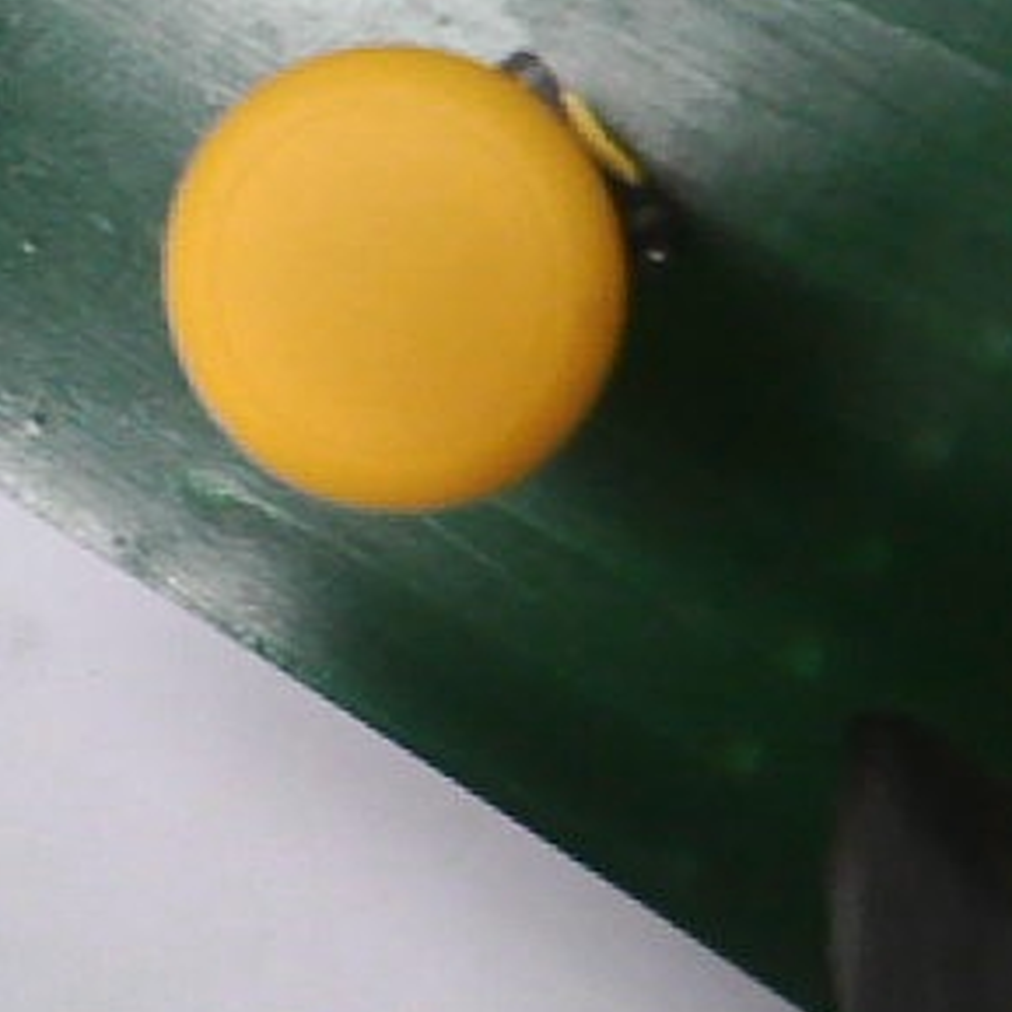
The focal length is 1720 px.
How much is the width of the yellow button at [393, 257]? Round it.
=> 0.04 m
Depth reading at the yellow button at [393, 257]? Round it.
=> 0.14 m
